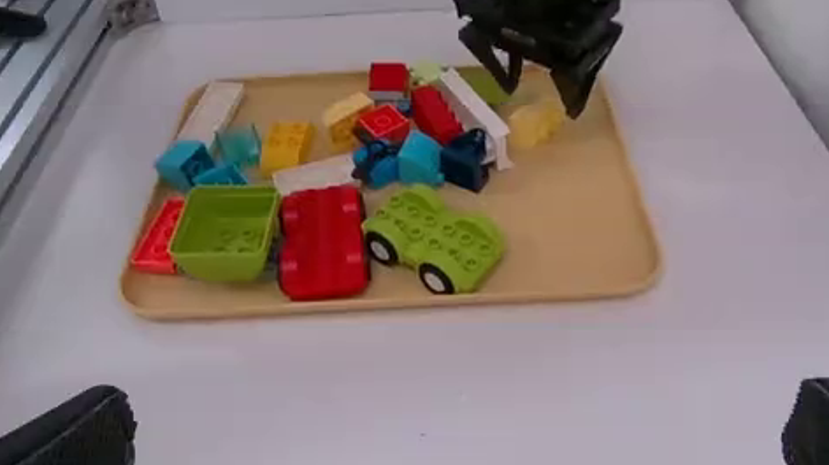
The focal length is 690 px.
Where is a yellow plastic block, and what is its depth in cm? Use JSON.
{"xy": [288, 139], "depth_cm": 56.7}
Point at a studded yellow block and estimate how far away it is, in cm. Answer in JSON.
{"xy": [534, 121], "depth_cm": 57.4}
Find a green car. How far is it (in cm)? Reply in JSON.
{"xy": [452, 248], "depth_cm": 47.6}
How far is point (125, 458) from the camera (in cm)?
9.4
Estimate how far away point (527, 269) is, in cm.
49.0
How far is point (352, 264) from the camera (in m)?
0.46
